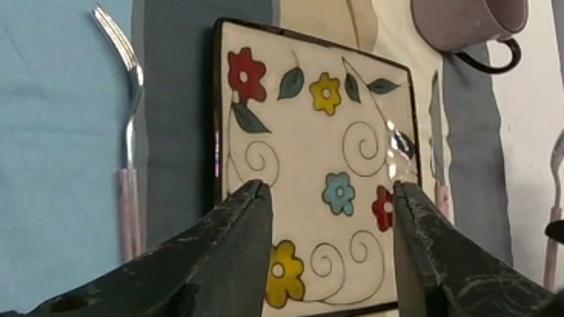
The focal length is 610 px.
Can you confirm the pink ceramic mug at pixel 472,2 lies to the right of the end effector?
yes
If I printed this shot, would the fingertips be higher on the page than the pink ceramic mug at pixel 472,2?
no
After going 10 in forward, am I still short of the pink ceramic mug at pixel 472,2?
yes
